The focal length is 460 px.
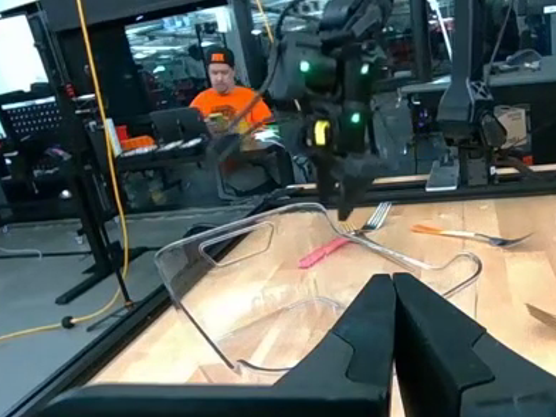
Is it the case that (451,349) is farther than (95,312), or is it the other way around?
(95,312)

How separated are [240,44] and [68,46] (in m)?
1.331

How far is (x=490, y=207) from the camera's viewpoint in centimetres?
65.2

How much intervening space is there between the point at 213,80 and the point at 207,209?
4.137 feet

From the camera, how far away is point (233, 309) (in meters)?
0.523

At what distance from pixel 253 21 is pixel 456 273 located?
3405 mm

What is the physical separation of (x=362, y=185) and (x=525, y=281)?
0.218 m

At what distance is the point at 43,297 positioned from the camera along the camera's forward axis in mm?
3070

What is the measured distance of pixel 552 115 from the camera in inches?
37.30

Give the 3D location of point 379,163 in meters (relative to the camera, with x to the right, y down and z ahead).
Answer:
(0.120, -0.052, 0.528)

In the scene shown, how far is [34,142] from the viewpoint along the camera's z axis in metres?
2.446

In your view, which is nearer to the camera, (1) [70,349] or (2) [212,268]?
(2) [212,268]

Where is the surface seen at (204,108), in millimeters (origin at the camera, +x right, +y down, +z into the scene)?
(-434, -614, 2920)

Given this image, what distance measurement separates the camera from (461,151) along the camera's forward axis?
70.8 cm

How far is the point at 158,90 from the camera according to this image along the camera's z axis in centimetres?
378.9

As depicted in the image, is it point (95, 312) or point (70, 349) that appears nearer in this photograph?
point (70, 349)

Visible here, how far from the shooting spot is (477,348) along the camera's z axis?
64mm
